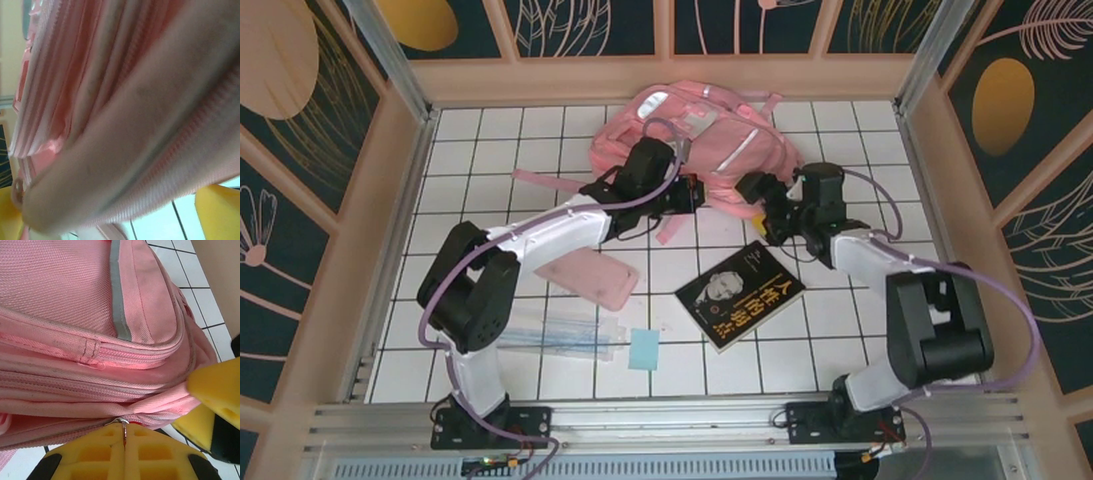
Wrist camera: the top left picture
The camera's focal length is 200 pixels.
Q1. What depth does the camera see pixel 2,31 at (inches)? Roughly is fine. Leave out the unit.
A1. 19

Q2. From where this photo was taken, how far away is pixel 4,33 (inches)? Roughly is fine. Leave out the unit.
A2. 19

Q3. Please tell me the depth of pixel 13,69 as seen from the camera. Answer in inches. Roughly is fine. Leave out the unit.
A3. 25

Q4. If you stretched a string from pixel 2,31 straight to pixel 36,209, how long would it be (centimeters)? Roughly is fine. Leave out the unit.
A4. 55

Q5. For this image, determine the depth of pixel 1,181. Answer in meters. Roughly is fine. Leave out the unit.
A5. 0.69

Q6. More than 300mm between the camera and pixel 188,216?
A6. no

